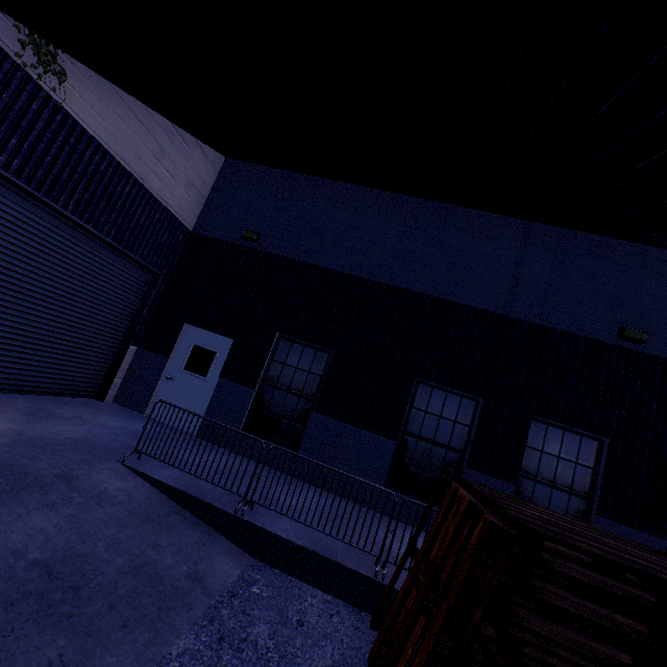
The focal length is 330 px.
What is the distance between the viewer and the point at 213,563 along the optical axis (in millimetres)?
3928

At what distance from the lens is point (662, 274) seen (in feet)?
24.3

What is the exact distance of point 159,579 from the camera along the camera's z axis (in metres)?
3.30

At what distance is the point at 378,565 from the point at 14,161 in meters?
8.04

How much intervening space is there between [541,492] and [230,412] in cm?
698

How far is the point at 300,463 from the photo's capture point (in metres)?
7.52

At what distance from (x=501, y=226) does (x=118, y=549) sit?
9.28 metres

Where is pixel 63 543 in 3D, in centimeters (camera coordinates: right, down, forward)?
(-254, 197, 313)

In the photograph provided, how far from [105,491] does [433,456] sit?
597 cm

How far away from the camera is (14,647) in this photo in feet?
7.14

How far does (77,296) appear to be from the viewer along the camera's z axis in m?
7.04

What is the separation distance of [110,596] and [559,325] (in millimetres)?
8671

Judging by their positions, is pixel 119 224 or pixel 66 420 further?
pixel 119 224

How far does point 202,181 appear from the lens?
9.28 meters

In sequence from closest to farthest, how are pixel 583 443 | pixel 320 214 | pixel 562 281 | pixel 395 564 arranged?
1. pixel 395 564
2. pixel 583 443
3. pixel 562 281
4. pixel 320 214

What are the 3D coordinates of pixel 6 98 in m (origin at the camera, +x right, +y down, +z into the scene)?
(-4.84, -3.48, 4.94)

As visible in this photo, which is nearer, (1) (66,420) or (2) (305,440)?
(1) (66,420)

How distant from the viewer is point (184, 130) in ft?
26.7

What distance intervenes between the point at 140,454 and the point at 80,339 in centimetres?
371

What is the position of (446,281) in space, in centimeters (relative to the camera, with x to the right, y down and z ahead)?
(273, -124, 805)

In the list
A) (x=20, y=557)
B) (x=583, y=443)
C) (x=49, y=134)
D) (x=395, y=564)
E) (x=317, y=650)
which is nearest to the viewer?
(x=20, y=557)

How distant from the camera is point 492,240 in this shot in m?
8.13
